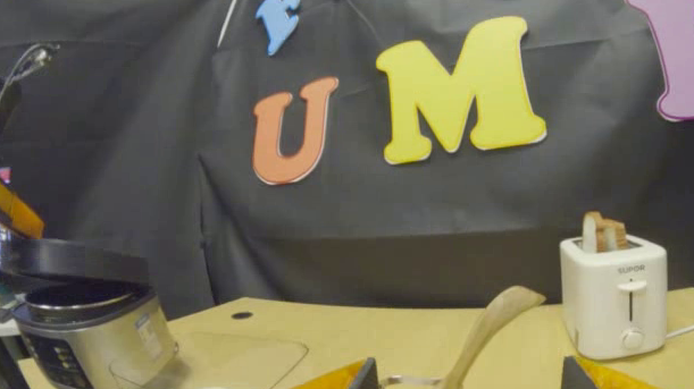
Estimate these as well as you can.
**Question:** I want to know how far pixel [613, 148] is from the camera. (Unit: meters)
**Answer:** 0.499 meters.

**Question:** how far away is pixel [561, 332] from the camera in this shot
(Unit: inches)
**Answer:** The camera is 18.2 inches from pixel [561, 332].

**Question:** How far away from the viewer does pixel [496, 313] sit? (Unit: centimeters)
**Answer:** Somewhere near 21.4 centimeters.

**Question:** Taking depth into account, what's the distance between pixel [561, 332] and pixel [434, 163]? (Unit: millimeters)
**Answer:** Roughly 440 millimeters.

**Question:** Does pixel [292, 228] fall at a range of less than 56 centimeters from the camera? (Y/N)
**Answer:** N

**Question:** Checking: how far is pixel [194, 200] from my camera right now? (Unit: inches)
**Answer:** Roughly 52.1 inches from the viewpoint.

